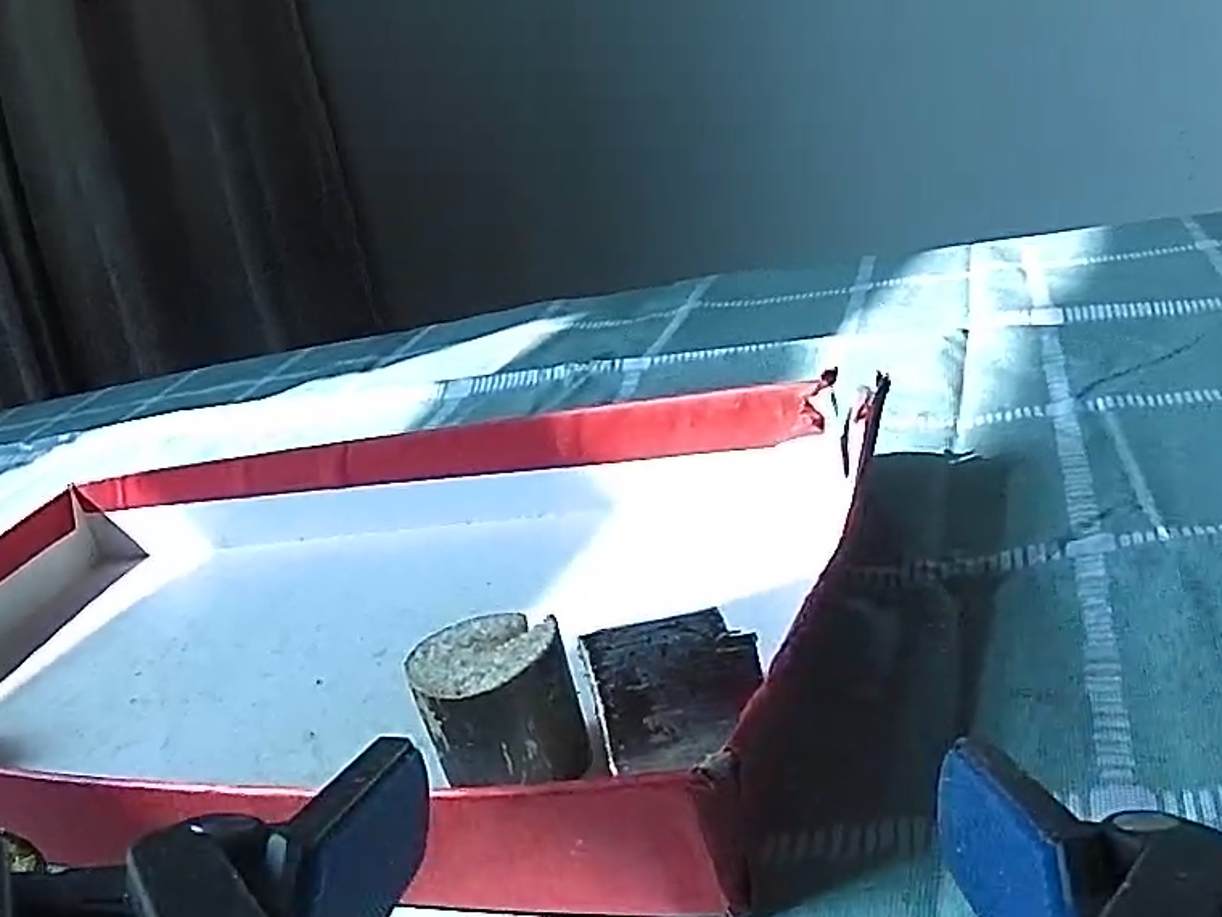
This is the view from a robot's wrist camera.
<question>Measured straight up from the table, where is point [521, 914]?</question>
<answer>Measured up from the table, point [521, 914] is at 0.0in.</answer>
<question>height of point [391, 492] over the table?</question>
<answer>Point [391, 492] is 0.6in above the table.</answer>
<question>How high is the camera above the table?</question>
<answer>The camera is 5.9in above the table.</answer>
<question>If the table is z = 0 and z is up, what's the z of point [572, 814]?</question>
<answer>Relative to the table, the height of point [572, 814] is 1.0in.</answer>
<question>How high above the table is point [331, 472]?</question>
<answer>Point [331, 472] is 1.0in above the table.</answer>
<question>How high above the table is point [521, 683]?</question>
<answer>Point [521, 683] is 1.1in above the table.</answer>
